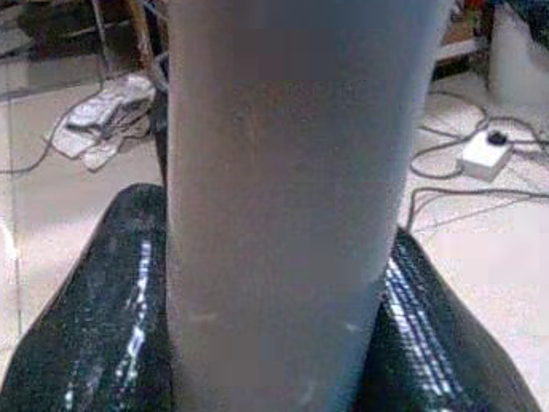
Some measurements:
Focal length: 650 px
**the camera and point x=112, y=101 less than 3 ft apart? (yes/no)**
No

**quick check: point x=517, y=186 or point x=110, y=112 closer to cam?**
Point x=517, y=186

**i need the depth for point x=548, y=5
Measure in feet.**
Approximately 4.4 ft

